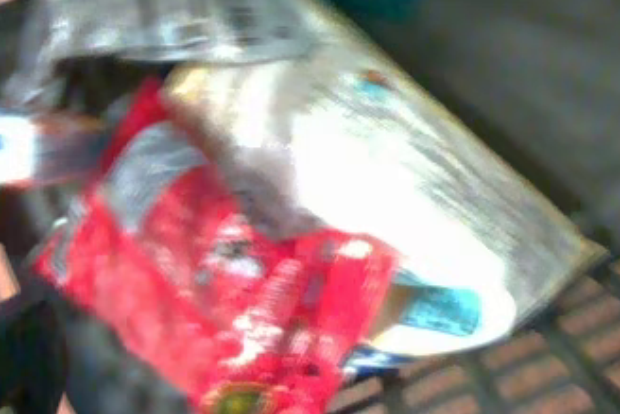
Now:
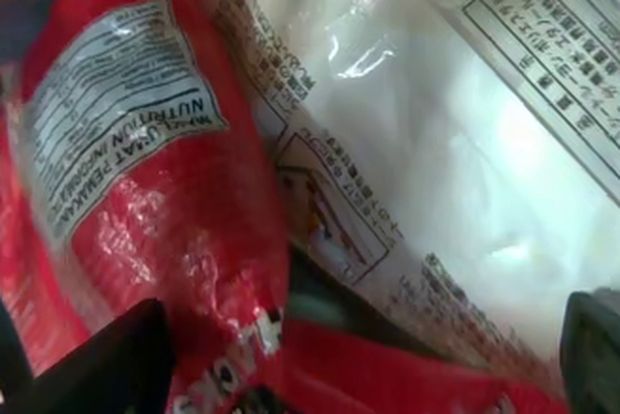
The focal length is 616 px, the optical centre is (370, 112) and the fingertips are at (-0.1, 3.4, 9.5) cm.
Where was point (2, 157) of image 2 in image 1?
[93, 207]
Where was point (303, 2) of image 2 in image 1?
[234, 112]
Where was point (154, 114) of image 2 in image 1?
[180, 162]
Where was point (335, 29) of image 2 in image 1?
[250, 119]
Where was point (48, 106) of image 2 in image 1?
[124, 171]
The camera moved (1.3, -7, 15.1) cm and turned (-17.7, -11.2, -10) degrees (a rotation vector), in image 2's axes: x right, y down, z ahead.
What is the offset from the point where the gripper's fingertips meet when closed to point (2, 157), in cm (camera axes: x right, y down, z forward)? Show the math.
Same point in image 1: (93, 207)
Lens distortion: small
Corrected for the turn = (93, 207) rotated by (17.7, 11.2, 10) degrees = (231, -21)
Disparity in x = 231 - 2 = 229 px
Pixels from centre = 231 - 370 = -139 px
Depth = (focal length * move right - pixels from centre * move ahead) / disparity = (616 * 1.3 - (-139) * 15.1) / 229 = (800.8 - (-2098.9)) / 229 = 2899.7 / 229 = 12.7 cm
Right of the camera = (x - centre x) * depth / focal length = (2 - 370) * 12.7 / 616 = -7.6 cm
Down from the camera = (y - centre y) * depth / focal length = (157 - 112) * 12.7 / 616 = 0.9 cm
From the fingertips = (right, down, depth) - fingertips = (-7.6, 0.9, 12.7) - (-0.1, 3.4, 9.5) = (-7.5, -2.5, 3.2) cm
Is that point where the fingertips would close? no
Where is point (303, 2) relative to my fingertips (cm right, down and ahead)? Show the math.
Same point in image 1: (234, 112)
Lens distortion: small
Corrected for the turn = (234, 112) rotated by (17.7, 11.2, 10) degrees = (372, -96)
Disparity in y = -96 - 2 = -98 px
Pixels from centre = -96 - 112 = -208 px
Depth = (focal length * move down - pixels from centre * move ahead) / disparity = (616 * (-7) - (-208) * 15.1) / (-98) = (-4312 - (-3140.8)) / (-98) = -1171.2 / (-98) = 12.0 cm
Right of the camera = (x - centre x) * depth / focal length = (303 - 370) * 12.0 / 616 = -1.3 cm
Down from the camera = (y - centre y) * depth / focal length = (2 - 112) * 12.0 / 616 = -2.1 cm
From the fingertips = (right, down, depth) - fingertips = (-1.3, -2.1, 12.0) - (-0.1, 3.4, 9.5) = (-1.2, -5.5, 2.5) cm
Is that point where the fingertips would close? no
